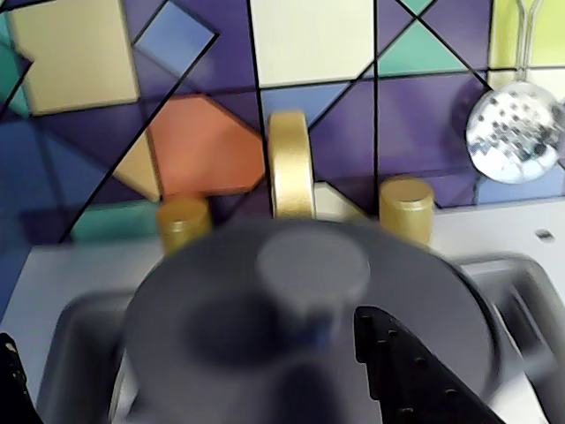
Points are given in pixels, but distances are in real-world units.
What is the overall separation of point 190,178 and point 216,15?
0.312 ft

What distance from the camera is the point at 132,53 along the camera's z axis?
0.957 ft

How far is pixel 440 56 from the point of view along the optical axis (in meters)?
0.301

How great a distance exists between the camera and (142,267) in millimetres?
323

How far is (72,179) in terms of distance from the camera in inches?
12.92

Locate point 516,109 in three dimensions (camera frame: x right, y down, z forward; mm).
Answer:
(114, -53, 303)

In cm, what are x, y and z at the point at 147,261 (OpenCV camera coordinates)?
(-8.8, 3.0, 32.7)

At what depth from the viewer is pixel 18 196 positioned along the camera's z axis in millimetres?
330

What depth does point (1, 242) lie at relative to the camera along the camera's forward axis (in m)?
0.324

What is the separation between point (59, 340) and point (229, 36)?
0.557ft

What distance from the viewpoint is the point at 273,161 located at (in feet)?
0.793

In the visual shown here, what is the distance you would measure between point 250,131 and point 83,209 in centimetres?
11.2

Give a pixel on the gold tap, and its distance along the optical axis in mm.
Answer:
(290,168), 240 mm

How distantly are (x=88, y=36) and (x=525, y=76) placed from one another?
0.761ft

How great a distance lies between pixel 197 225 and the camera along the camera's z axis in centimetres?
31.0

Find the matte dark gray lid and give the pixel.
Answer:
[265, 354]
